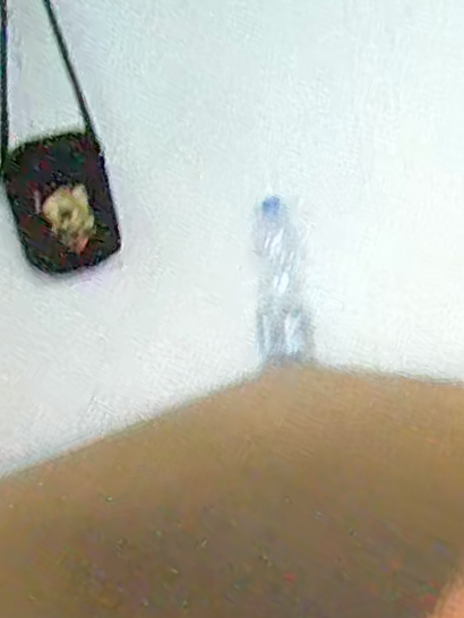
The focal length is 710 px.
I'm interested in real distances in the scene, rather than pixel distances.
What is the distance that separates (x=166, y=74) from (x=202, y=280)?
0.371 meters

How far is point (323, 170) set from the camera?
1.320m

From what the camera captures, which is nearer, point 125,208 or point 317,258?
point 125,208

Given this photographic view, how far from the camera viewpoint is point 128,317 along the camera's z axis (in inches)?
50.23

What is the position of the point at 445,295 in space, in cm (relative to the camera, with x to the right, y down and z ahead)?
(38.4, -2.4, 129.4)

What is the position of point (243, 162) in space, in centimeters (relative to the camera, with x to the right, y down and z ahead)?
(2.1, -26.2, 127.6)

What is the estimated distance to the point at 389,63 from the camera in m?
1.228

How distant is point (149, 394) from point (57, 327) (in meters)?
0.292

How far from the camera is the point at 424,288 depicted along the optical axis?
1298 millimetres

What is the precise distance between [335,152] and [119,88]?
0.417 metres

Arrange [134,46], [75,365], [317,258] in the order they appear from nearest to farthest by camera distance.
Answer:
[134,46]
[75,365]
[317,258]

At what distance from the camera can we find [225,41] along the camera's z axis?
119.8cm

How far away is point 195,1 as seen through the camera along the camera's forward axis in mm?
1143

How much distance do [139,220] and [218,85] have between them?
0.874 feet

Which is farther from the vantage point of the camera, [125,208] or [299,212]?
[299,212]

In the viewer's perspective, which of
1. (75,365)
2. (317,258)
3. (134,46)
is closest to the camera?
(134,46)

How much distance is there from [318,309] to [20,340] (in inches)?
22.21

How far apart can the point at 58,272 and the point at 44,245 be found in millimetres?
59

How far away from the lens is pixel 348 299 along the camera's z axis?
135.3cm

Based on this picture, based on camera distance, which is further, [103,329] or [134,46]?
[103,329]

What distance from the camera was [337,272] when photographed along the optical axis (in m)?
1.348

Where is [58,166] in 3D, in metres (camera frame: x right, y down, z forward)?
(-0.259, -0.212, 1.057)

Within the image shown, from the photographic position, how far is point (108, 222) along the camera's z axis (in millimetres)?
1167
